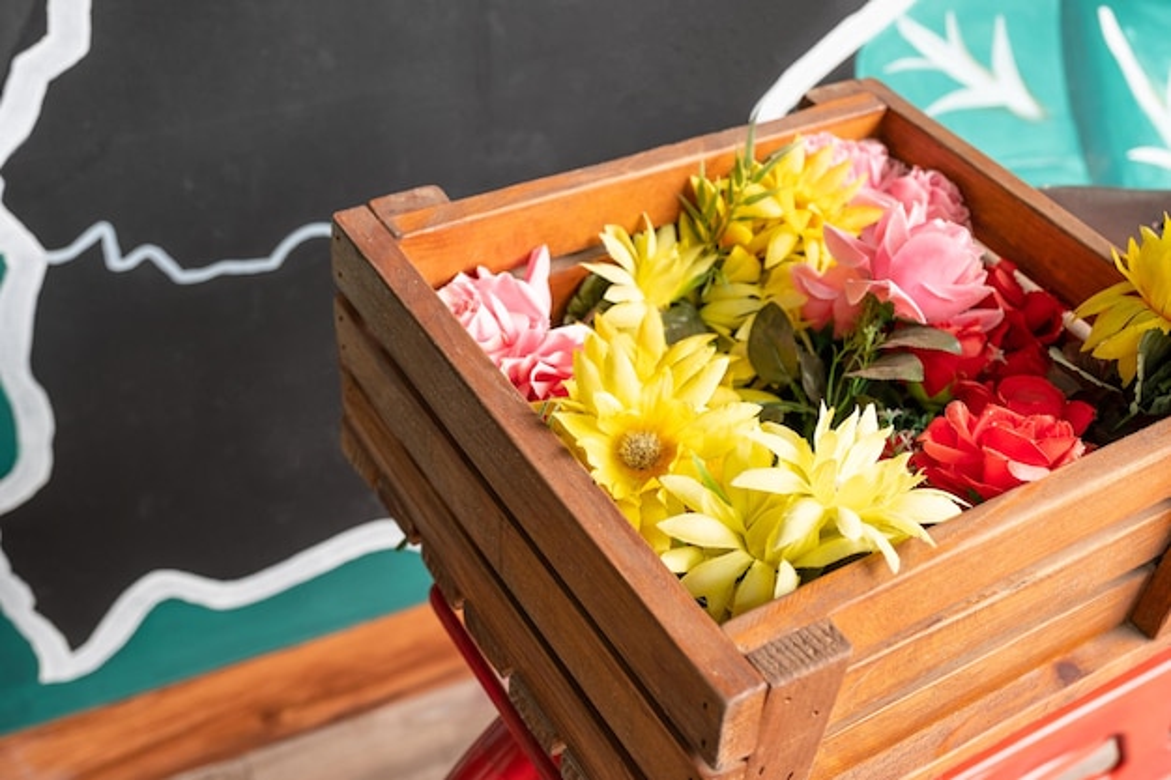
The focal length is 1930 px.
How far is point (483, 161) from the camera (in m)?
1.284
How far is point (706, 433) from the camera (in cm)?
80.1
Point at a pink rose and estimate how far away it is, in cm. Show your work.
Position in the image: (917, 270)
Opposite edges: (825, 232), (1001, 315)
Size in pixels = √((1001 - 825)² + (315 - 232)²) = 195 px
True size ≈ 9.0 cm
Distance from the camera = focal length × true size / size in pixels = 1930 × 9.0 / 195 = 89.1 cm
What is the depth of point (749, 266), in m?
0.946
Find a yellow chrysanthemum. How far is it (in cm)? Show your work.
Position in the image: (844, 491)
Opposite edges: (741, 474), (958, 513)
Size in pixels = √((958 - 741)² + (513 - 474)²) = 220 px
True size ≈ 8.8 cm
Distance from the camera = focal length × true size / size in pixels = 1930 × 8.8 / 220 = 77.2 cm
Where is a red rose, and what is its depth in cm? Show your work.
Position in the image: (992, 449)
Opposite edges: (911, 457), (1082, 442)
Size in pixels = √((1082 - 911)² + (457 - 442)²) = 172 px
True size ≈ 7.2 cm
Distance from the camera = focal length × true size / size in pixels = 1930 × 7.2 / 172 = 80.8 cm
